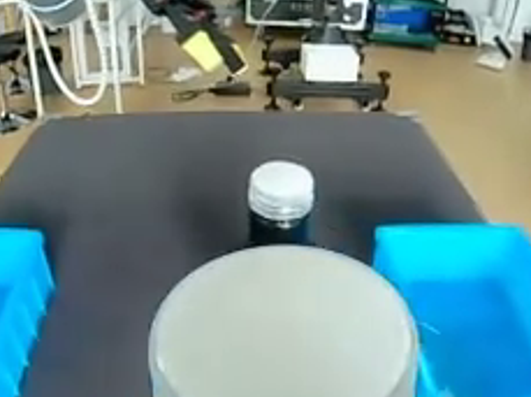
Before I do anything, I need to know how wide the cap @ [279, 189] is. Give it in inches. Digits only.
1.6

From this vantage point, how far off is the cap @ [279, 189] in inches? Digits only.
11.6

